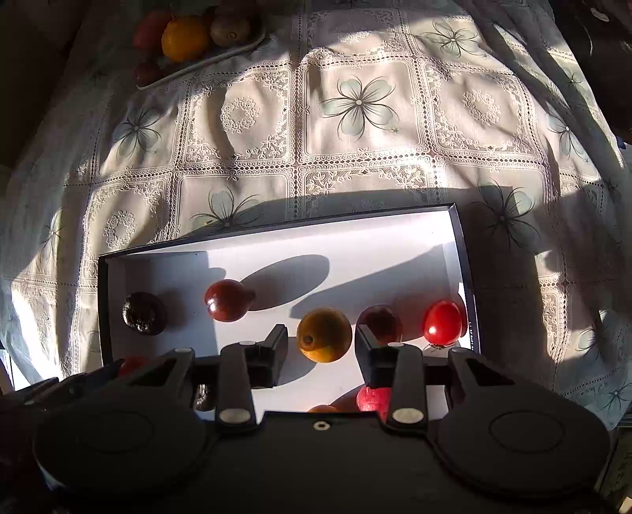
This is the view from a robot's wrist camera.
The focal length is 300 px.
The range from the camera to the dark red round fruit at <229, 299> is twenty-two centimetres.
In reality, the dark red round fruit at <229, 299> is four centimetres wide.
Between the red tomato at <442, 324> and the orange at <185, 40>, the lens is nearest to the red tomato.
Straight-line distance, the orange at <185, 40> to the dark red round fruit at <229, 299>: thirty-two centimetres.
